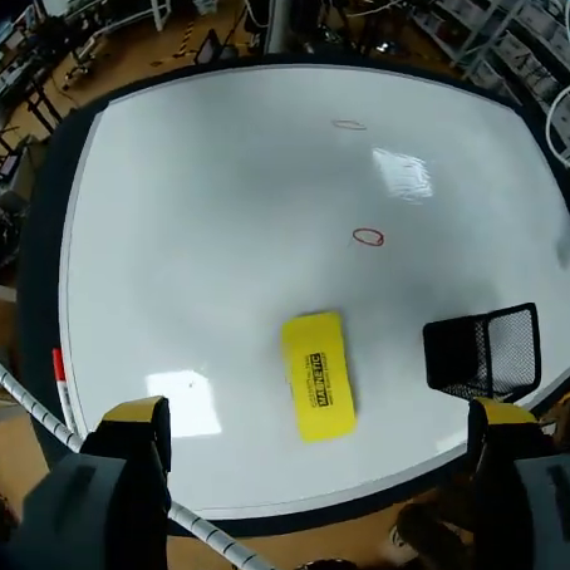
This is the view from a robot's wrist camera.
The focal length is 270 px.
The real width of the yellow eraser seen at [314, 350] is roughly 0.048 m.
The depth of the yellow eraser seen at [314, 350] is 0.213 m.
